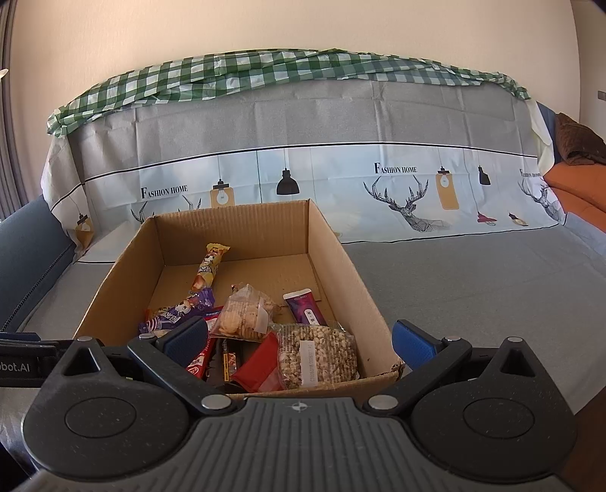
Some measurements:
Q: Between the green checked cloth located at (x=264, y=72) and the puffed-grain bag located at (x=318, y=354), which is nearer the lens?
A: The puffed-grain bag.
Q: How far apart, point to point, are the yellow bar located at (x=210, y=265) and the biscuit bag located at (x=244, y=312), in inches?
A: 6 inches.
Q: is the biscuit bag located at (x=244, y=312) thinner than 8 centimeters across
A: Yep.
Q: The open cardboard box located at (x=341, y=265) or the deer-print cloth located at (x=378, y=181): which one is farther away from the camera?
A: The deer-print cloth.
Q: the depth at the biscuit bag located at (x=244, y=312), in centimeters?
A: 31 centimeters.
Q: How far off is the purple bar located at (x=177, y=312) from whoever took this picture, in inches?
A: 13 inches.
